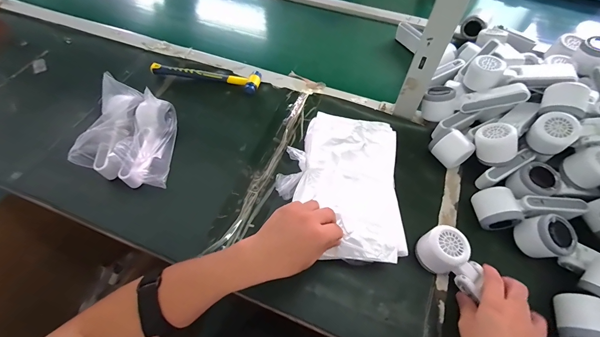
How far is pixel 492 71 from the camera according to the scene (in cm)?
52.3

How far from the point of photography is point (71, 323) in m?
0.325

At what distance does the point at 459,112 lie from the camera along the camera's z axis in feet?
1.779

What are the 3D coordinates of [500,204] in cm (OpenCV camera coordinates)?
(30.6, 5.5, 44.8)

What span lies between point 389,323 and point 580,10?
1.088 meters

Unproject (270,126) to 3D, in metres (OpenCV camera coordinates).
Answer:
(-0.059, -0.085, 0.587)

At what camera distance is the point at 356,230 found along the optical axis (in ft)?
1.387

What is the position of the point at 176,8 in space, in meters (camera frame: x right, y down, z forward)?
(-0.749, -0.971, 1.756)

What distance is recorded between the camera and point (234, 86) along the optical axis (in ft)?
2.070

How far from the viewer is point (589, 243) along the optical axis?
1.528ft

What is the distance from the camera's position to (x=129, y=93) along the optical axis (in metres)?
0.552

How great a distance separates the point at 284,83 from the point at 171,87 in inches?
9.90

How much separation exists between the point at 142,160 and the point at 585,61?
2.681ft

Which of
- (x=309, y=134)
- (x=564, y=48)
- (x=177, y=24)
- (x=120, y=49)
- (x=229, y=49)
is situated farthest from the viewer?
(x=229, y=49)

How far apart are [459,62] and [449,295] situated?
1.565 feet

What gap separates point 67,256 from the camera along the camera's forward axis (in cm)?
82.7

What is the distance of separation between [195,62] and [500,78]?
62.8cm

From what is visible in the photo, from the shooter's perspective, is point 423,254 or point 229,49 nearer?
point 423,254

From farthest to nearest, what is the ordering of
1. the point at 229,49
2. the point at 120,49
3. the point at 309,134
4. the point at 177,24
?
the point at 229,49 → the point at 177,24 → the point at 120,49 → the point at 309,134

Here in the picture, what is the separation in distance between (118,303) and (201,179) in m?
0.324

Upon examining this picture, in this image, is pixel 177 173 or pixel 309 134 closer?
pixel 309 134

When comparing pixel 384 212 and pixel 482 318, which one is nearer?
pixel 482 318

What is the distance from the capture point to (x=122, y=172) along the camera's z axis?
1.590 ft
